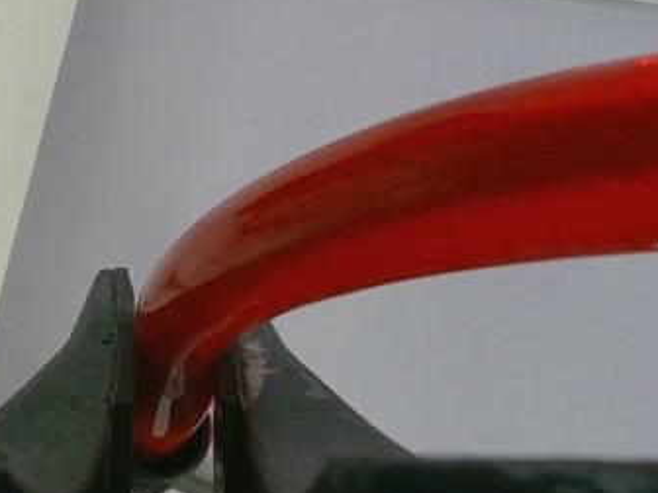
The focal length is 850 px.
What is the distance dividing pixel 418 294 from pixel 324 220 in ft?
2.79

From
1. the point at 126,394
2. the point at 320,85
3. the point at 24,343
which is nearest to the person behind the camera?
the point at 126,394

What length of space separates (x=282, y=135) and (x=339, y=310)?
202 millimetres

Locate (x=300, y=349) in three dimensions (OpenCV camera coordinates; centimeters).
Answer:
(-3.4, 10.6, 90.5)

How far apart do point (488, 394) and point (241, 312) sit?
848mm

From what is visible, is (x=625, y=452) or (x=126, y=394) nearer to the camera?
(x=126, y=394)

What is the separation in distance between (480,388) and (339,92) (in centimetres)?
35.0

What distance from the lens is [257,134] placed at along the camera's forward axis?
3.095 feet

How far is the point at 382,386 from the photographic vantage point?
2.965ft

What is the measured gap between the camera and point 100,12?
0.96 meters

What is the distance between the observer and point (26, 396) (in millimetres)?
87

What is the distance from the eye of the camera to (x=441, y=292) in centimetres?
92.6

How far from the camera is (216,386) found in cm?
9.2

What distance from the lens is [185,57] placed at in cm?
95.4

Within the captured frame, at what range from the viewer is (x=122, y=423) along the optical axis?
0.267 feet

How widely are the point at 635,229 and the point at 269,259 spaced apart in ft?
0.11

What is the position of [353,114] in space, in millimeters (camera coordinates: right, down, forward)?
(24, -149, 956)

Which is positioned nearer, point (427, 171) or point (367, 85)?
point (427, 171)

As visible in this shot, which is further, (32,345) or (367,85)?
(367,85)

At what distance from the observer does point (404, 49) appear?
0.97 m

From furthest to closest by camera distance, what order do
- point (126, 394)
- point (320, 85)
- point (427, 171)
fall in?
point (320, 85)
point (126, 394)
point (427, 171)

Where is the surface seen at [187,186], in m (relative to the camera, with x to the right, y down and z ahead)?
(-0.160, -0.066, 0.927)
